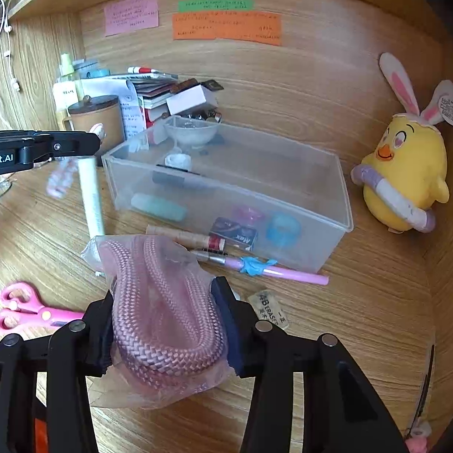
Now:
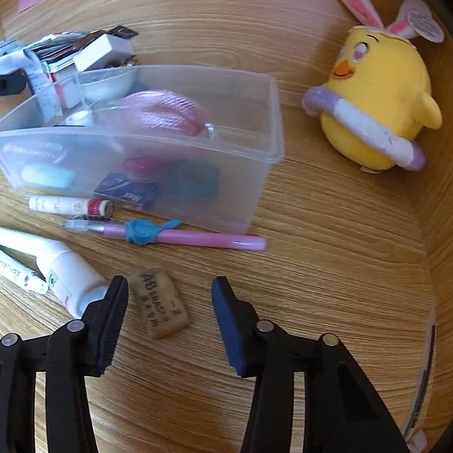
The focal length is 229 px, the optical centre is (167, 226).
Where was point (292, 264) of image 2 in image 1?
[343, 295]
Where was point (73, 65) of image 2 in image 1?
[165, 105]
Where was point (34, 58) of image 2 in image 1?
[133, 90]
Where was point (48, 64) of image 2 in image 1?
[143, 99]
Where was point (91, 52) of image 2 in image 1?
[185, 98]
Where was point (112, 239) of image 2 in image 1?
[229, 269]
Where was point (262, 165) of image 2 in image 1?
[338, 231]
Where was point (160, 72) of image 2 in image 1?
[253, 137]
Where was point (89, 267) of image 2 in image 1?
hidden
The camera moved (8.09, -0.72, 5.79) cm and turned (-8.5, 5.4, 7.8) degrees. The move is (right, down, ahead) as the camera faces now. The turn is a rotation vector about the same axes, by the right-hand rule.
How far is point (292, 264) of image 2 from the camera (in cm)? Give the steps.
In image 1: (343, 295)
Lens distortion: too large to triangulate
Estimated depth ≈ 13.7 cm
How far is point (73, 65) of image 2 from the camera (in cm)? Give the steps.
In image 1: (165, 105)
Lens distortion: too large to triangulate
Estimated depth ≈ 28.3 cm
